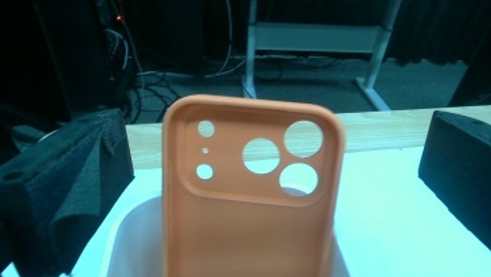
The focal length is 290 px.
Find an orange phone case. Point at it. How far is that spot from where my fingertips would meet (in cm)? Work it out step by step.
Where the fingertips would meet: at (275, 126), depth ≈ 10.8 cm
Orange phone case: at (252, 206), depth ≈ 13.5 cm
Ahead = object depth − fingertip depth = 13.5 − 10.8 = 2.7 cm
Right of the fingertips ≈ -0.9 cm
Down from the fingertips ≈ 3.6 cm
Distance = √(ahead² + right² + down²) = √(2.7² + (-0.9)² + 3.6²) = 4.6 cm
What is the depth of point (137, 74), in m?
1.732
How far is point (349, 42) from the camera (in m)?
1.675
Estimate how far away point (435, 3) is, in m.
1.920
